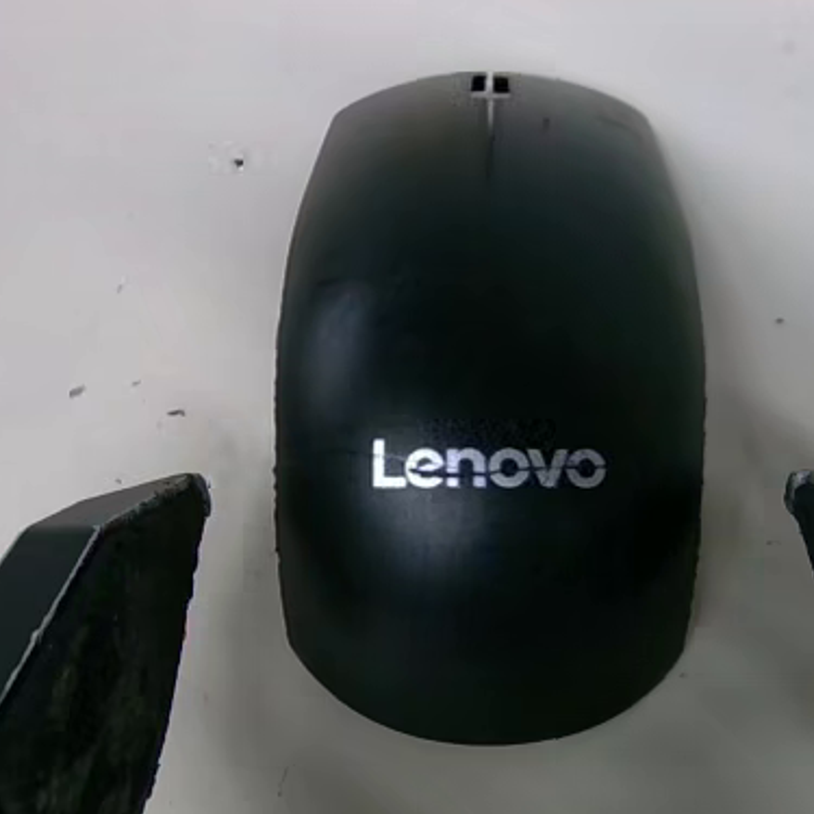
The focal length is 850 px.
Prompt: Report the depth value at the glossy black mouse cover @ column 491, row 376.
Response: Around 96 millimetres.

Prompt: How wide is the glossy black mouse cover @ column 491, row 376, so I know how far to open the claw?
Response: Around 52 millimetres.

